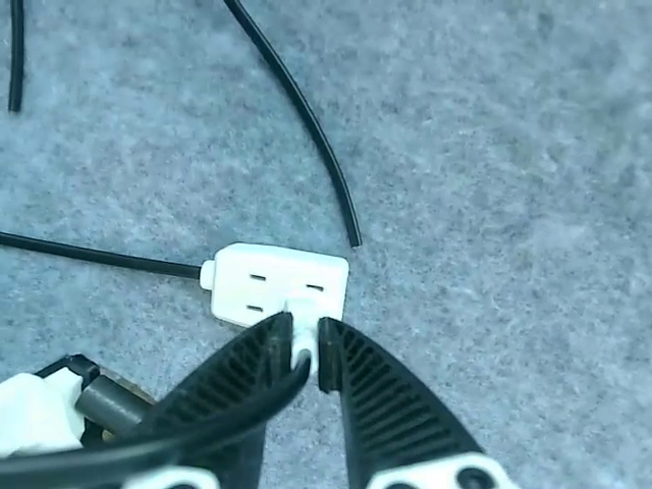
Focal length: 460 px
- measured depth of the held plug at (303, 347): 4.8 inches
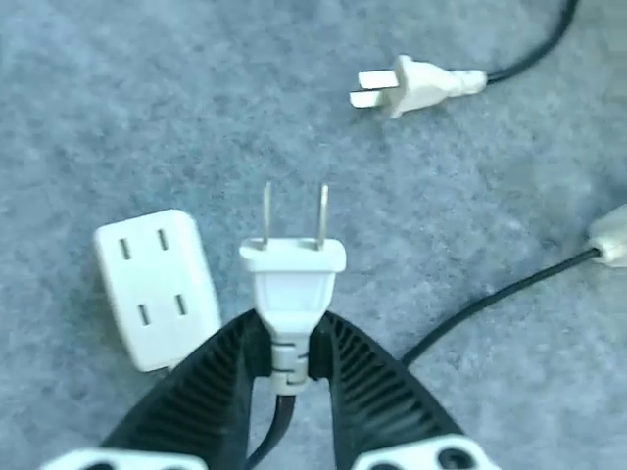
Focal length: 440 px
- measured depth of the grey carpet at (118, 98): 6.4 inches
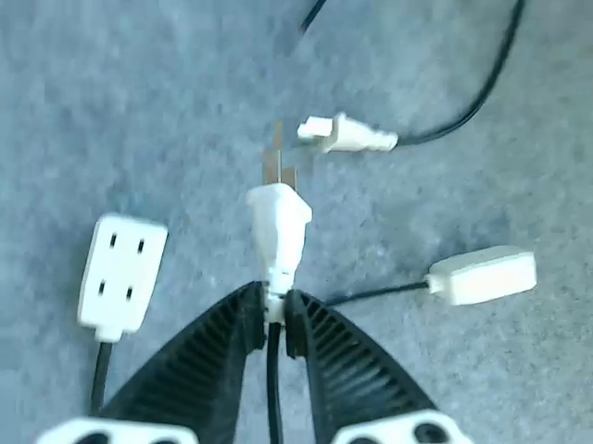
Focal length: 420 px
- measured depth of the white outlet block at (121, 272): 7.3 inches
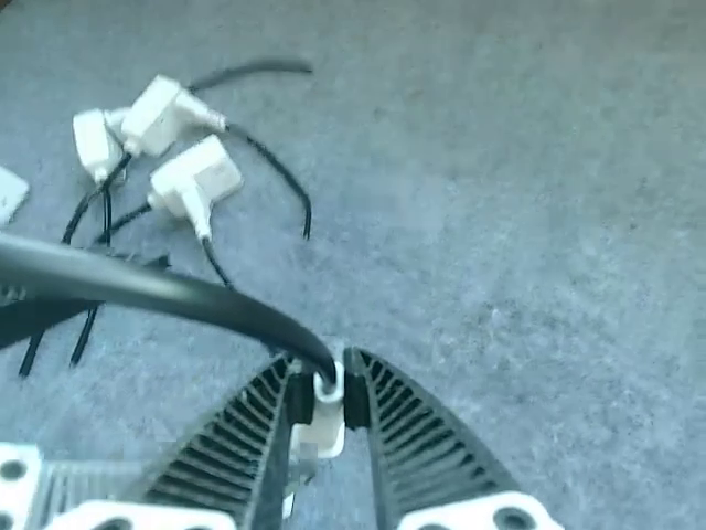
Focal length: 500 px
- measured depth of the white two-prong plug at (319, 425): 4.9 inches
